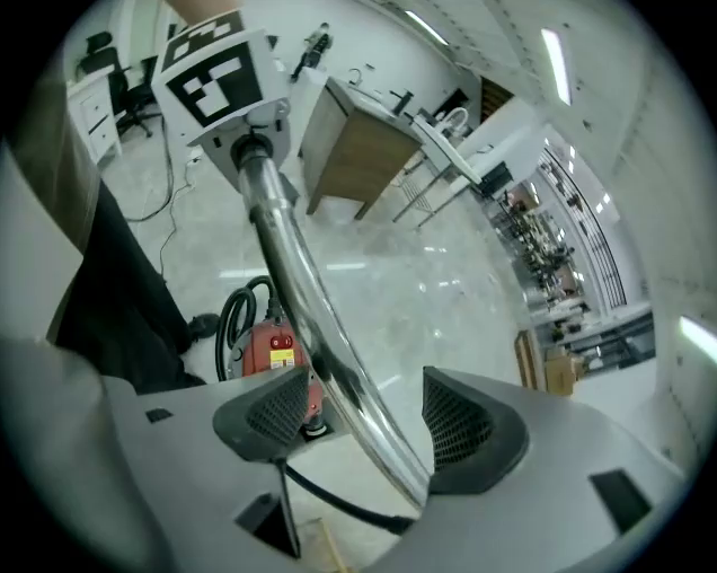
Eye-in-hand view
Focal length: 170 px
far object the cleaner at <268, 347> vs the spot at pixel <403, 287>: The spot at pixel <403, 287>.
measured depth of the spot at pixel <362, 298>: 1.11 metres.
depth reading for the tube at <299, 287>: 0.12 metres.
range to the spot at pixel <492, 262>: 2.83 metres.
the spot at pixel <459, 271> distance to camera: 1.93 metres.
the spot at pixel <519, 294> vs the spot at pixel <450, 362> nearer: The spot at pixel <450, 362>.
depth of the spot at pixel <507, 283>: 2.69 metres.
